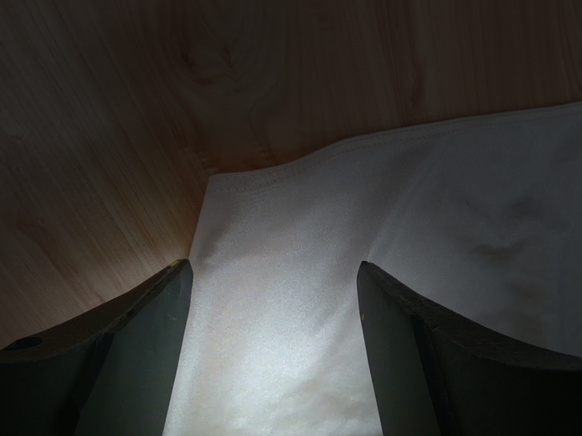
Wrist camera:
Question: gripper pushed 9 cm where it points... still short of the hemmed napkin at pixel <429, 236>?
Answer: No

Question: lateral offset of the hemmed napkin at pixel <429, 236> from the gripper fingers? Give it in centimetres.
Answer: Right by 8.6 cm

